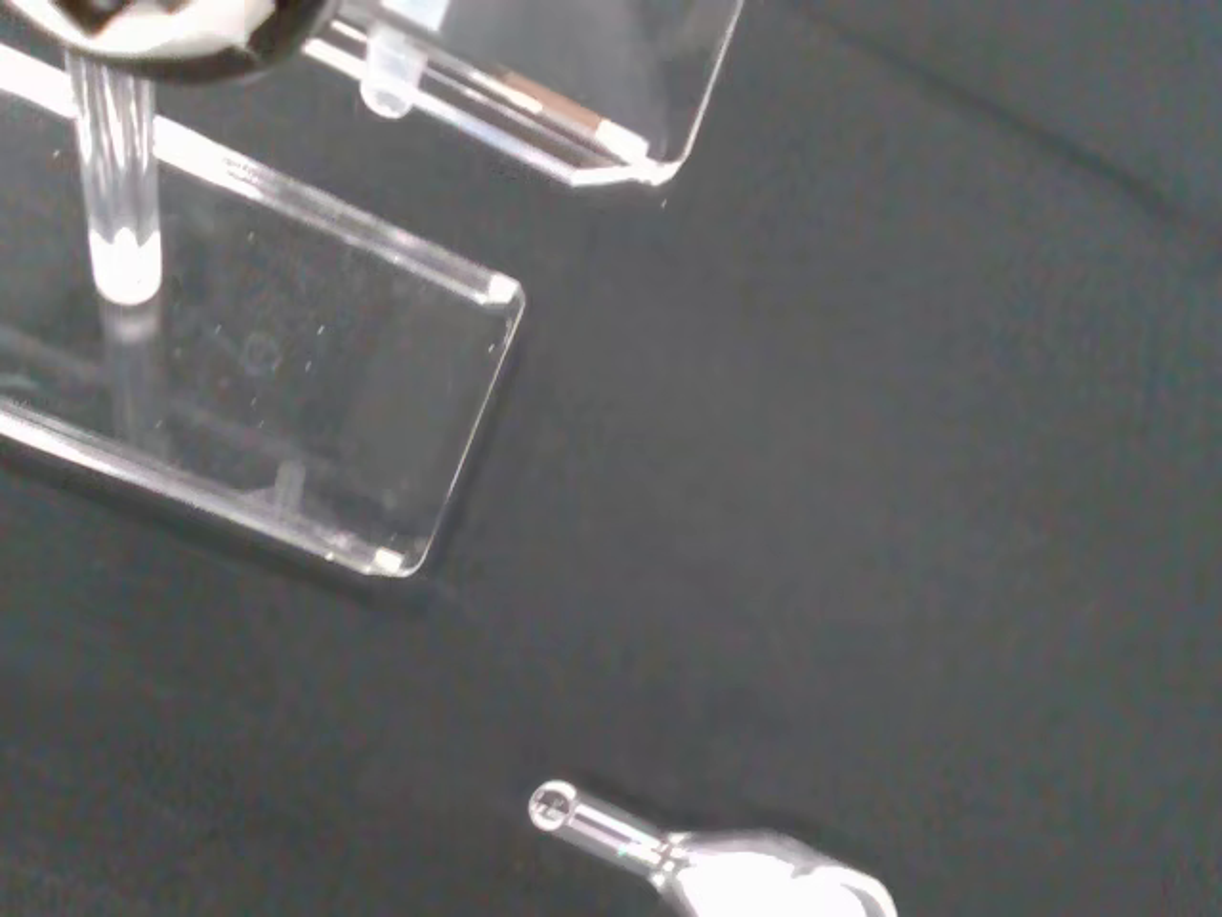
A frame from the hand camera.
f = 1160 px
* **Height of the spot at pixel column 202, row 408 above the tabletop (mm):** 0
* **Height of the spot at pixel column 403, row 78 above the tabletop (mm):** 180
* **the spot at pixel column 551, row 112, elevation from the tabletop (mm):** 185
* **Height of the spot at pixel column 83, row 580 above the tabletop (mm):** 0
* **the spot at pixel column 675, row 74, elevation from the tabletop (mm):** 188
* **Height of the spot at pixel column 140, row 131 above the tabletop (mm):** 77
